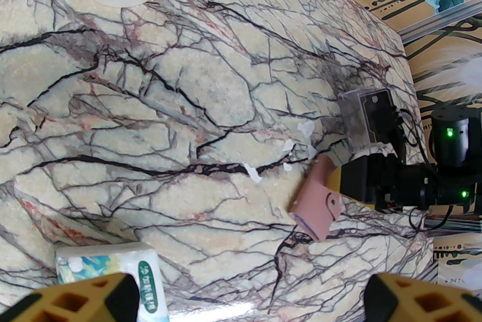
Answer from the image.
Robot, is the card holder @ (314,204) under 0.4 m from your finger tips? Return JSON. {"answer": true}
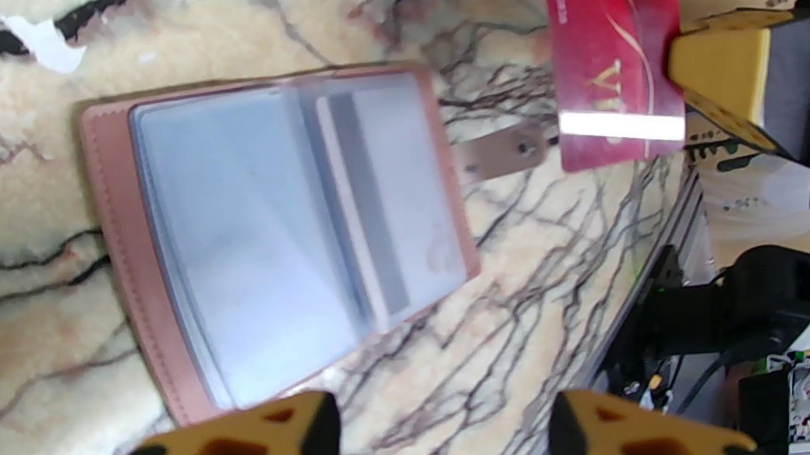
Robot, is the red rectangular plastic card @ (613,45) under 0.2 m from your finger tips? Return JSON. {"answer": true}
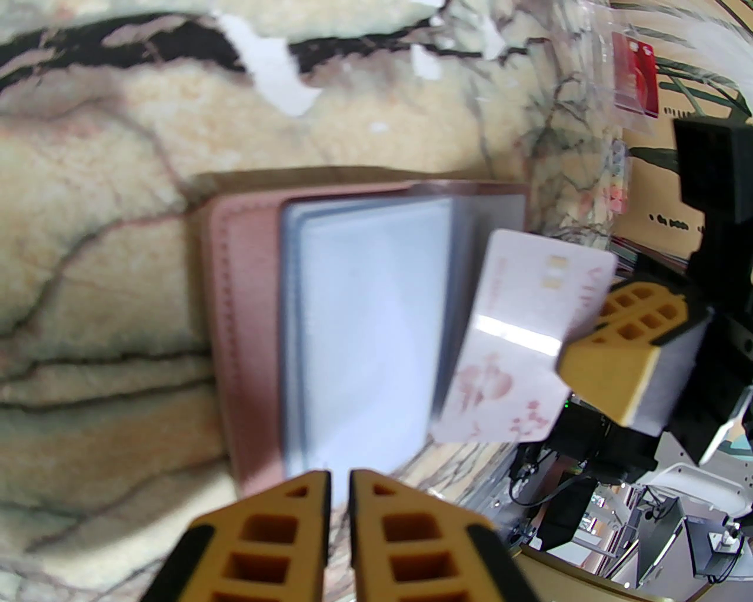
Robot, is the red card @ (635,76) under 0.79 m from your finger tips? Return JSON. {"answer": true}
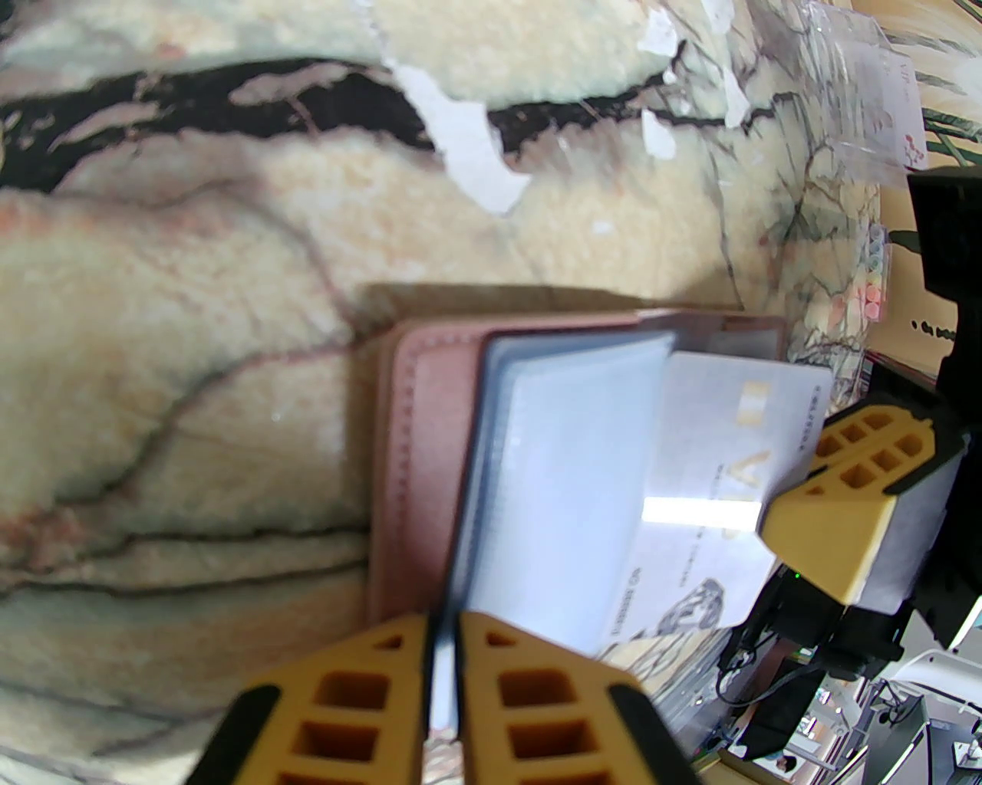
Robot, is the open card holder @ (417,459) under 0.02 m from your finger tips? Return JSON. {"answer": false}
